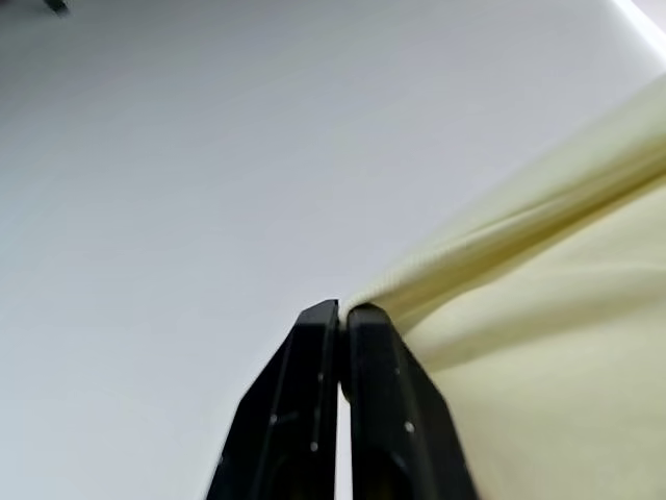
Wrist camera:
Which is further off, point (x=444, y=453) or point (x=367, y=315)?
point (x=367, y=315)
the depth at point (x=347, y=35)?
36.5 inches
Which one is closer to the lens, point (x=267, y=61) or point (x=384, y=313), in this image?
point (x=384, y=313)
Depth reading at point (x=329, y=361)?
2.6 inches
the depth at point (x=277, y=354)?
2.7 inches
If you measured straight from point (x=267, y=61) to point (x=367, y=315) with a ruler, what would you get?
41.1 inches
